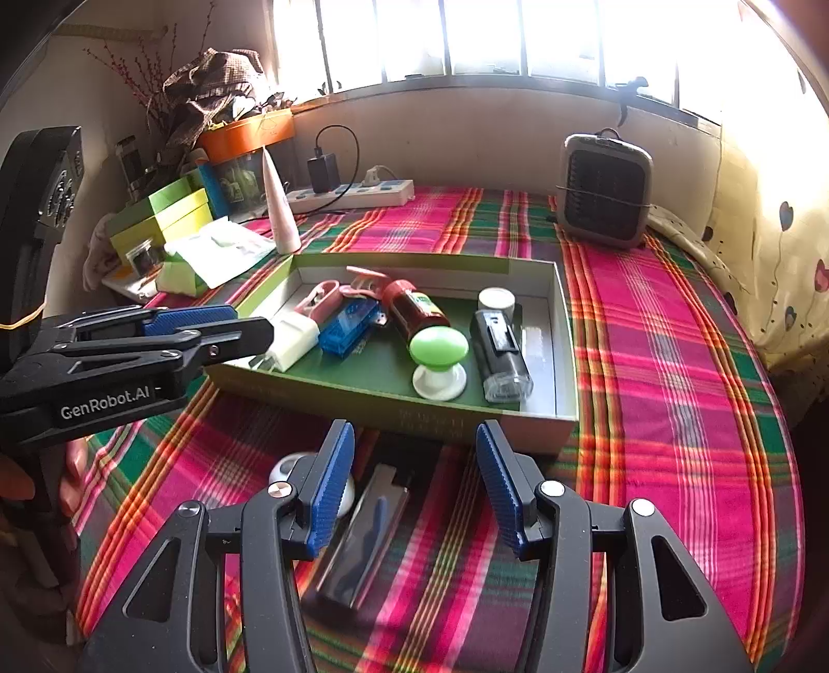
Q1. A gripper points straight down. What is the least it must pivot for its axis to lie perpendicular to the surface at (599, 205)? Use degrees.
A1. 85

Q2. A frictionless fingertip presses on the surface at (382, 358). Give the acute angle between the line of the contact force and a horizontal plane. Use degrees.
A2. 88

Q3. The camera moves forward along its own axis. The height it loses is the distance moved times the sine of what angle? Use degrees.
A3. 41

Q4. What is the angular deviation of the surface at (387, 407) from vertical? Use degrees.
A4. 0

